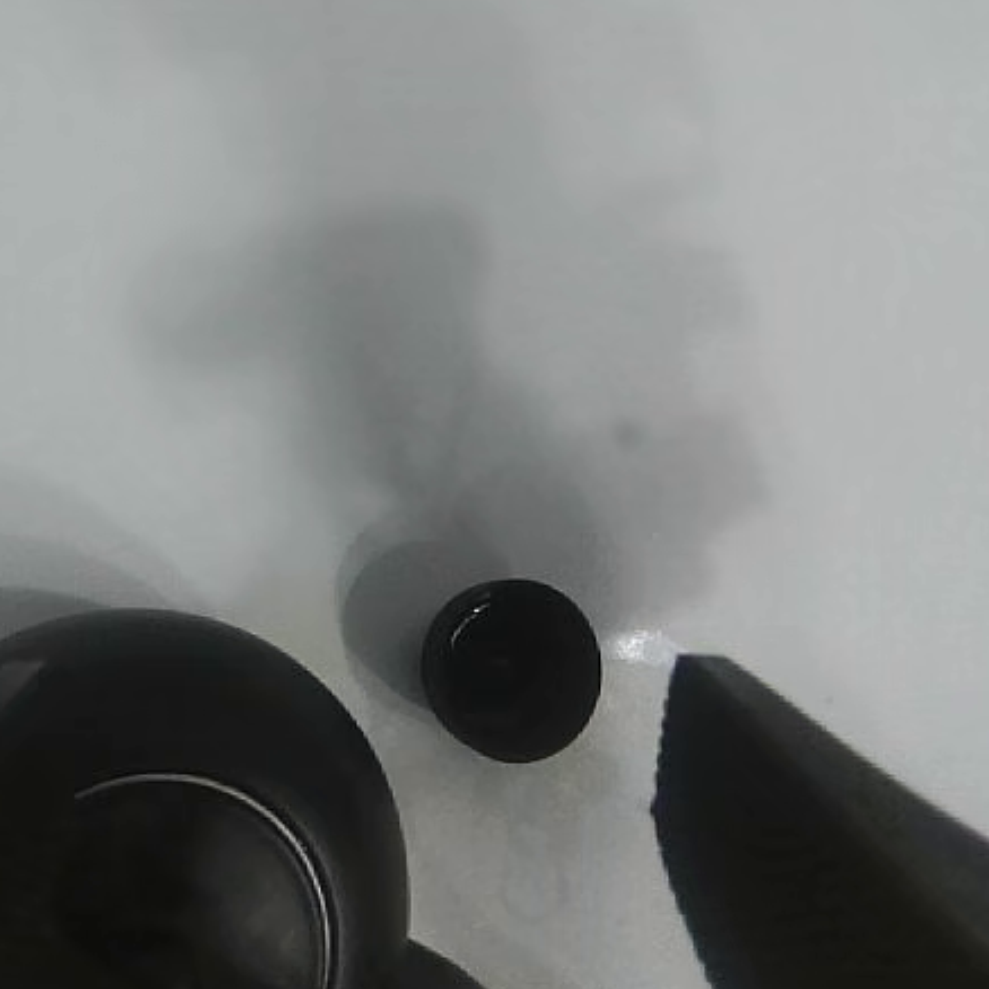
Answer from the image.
Q1. If the arm picks up the cup and sets it down on the kettle, is its sideways motion in the image leftward?
A1. yes

Q2. Splitting the photo down the middle, which half would be wrong to throw away if the kettle is needed, left or right?
A2. left

Q3. Would a small rightward step of the gripper, as seen by the wrist camera, shrink its side-to-side gap to the cup?
A3. yes

